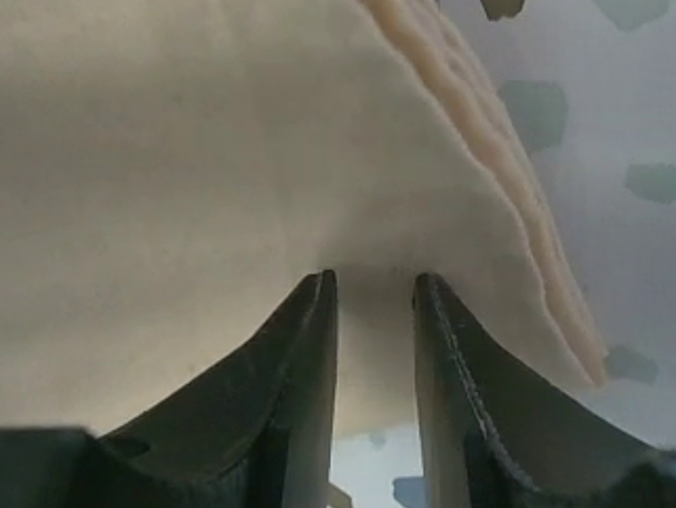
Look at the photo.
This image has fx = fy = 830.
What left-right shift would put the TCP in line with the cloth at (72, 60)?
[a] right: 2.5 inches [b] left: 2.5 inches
[b] left: 2.5 inches
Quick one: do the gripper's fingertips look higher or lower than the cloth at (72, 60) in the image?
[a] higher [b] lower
[b] lower
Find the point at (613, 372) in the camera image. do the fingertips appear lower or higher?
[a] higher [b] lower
[a] higher
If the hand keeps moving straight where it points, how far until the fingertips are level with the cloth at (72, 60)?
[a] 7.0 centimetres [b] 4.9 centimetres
[b] 4.9 centimetres
